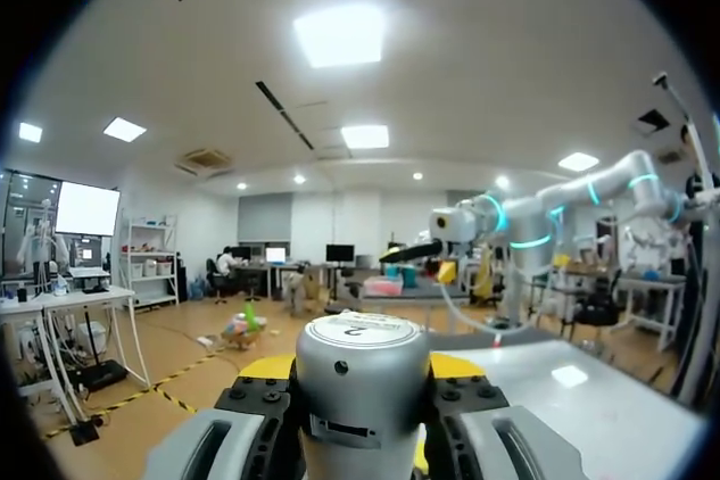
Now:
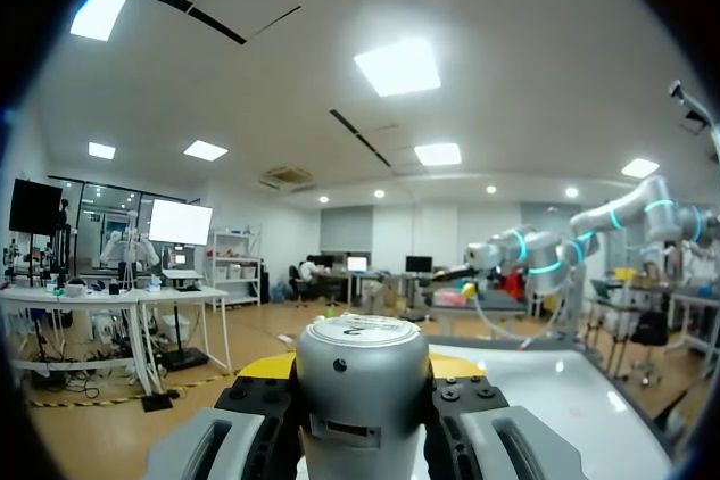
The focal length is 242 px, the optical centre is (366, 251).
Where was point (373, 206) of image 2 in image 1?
[293, 193]
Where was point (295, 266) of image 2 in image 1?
[212, 259]
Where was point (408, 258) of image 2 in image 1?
[329, 247]
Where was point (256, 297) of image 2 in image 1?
[174, 295]
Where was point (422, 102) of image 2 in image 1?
[357, 78]
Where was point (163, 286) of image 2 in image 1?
[69, 287]
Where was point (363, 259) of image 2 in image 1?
[282, 250]
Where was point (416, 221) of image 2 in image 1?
[337, 208]
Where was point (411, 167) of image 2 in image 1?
[335, 150]
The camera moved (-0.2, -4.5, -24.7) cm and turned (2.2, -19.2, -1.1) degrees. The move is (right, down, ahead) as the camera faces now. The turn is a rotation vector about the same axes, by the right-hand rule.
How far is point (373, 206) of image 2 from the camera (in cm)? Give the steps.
Match in image 1: (293, 193)
Lens distortion: small
With the camera's turn undone = (293, 193) rotated by (-2.2, 19.2, 1.1) degrees = (377, 204)
Shift in x = 377 - 373 = 4 px, too small to triangulate
Depth by eye: about 549.9 cm
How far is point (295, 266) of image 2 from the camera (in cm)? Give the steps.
Match in image 1: (212, 259)
Lens distortion: too large to triangulate
Depth by eye: about 574.9 cm
